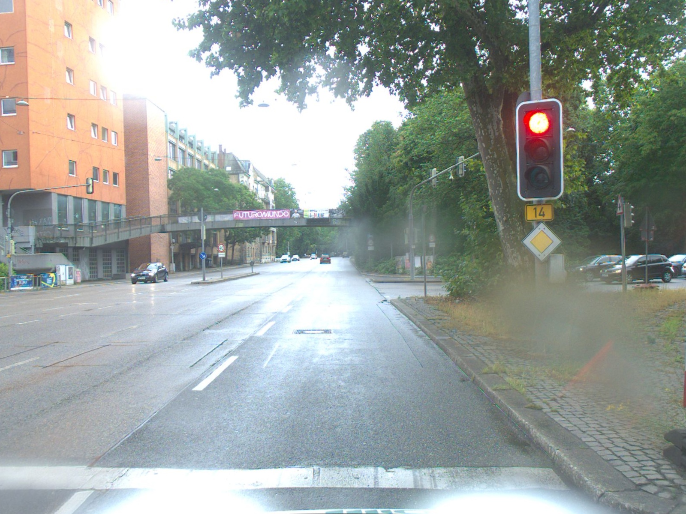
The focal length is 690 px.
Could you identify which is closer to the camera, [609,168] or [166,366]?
[166,366]

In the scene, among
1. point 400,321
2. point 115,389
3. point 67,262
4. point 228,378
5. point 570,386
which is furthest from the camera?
point 67,262

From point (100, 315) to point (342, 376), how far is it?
43.3 ft

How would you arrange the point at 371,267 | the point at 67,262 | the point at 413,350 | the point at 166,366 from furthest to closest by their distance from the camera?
the point at 371,267
the point at 67,262
the point at 413,350
the point at 166,366

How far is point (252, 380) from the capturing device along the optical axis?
28.5 feet

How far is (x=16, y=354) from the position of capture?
1163 centimetres

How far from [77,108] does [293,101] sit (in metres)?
44.9

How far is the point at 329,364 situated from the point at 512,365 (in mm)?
2685

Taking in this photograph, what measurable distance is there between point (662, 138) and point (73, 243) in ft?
161

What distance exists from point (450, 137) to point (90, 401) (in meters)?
50.6

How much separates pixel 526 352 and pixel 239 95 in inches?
438

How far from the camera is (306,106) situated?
2587 centimetres

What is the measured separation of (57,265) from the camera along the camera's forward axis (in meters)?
53.3

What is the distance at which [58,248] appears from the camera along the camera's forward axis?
5911 cm

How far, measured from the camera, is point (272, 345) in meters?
12.5

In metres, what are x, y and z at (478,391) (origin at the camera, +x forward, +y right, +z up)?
(8.08, 1.59, -1.50)

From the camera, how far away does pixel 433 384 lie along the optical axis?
27.5ft

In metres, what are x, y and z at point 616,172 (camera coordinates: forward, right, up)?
(60.21, 23.80, 7.00)

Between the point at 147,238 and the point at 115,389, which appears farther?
the point at 147,238

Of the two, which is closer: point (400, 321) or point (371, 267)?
point (400, 321)

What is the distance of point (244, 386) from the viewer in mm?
8327

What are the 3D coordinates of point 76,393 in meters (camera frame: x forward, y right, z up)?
(7.89, -3.04, -1.48)

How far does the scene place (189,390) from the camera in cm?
802
